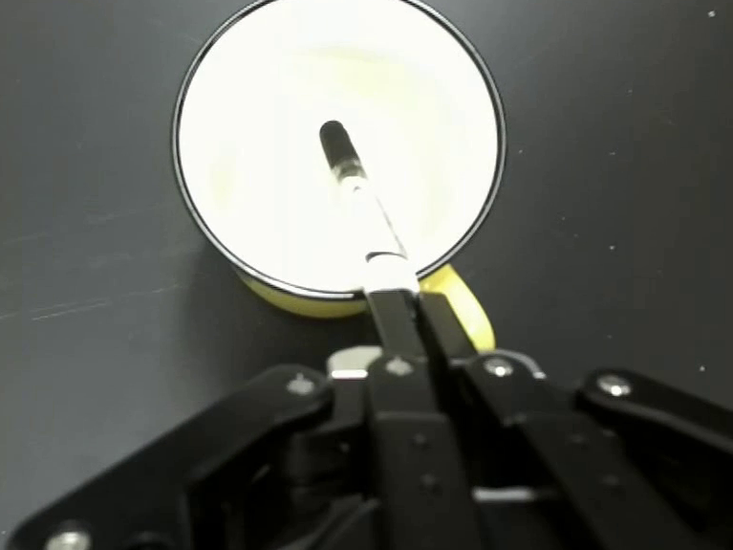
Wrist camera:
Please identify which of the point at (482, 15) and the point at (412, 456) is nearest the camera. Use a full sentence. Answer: For the point at (482, 15) versus the point at (412, 456), closer to the camera is the point at (412, 456).
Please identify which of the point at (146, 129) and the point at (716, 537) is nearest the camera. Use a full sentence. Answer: For the point at (146, 129) versus the point at (716, 537), closer to the camera is the point at (716, 537).
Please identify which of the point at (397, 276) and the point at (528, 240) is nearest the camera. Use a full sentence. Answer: For the point at (397, 276) versus the point at (528, 240), closer to the camera is the point at (397, 276).
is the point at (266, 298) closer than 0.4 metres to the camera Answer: Yes
